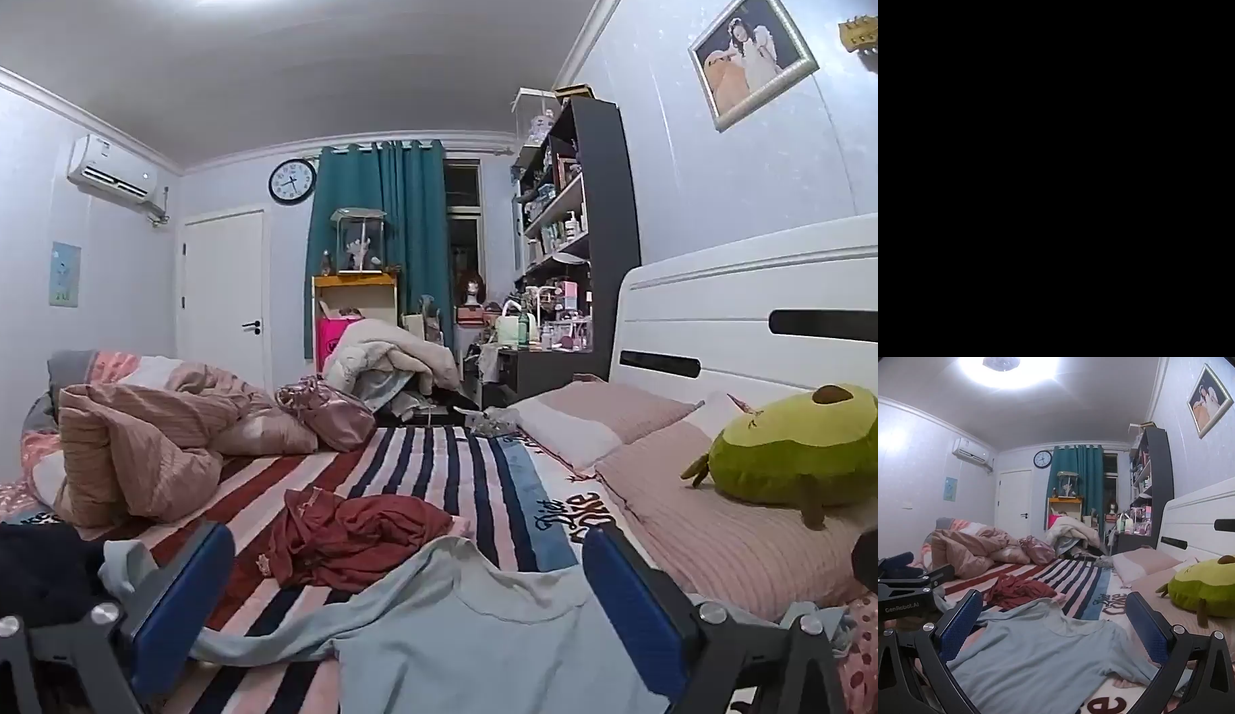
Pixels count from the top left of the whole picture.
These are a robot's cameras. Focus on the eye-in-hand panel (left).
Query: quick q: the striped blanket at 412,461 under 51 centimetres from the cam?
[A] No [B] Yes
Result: [A] No
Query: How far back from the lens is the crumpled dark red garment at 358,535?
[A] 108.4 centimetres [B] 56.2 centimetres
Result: [B] 56.2 centimetres
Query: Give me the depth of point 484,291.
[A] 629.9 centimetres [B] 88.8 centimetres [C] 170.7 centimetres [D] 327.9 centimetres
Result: [D] 327.9 centimetres
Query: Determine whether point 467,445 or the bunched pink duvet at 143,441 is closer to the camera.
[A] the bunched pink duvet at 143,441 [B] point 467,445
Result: [A] the bunched pink duvet at 143,441
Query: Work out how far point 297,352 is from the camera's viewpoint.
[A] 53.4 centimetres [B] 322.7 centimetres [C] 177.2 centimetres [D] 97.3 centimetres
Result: [B] 322.7 centimetres
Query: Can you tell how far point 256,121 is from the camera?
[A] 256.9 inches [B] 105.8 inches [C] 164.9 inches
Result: [B] 105.8 inches
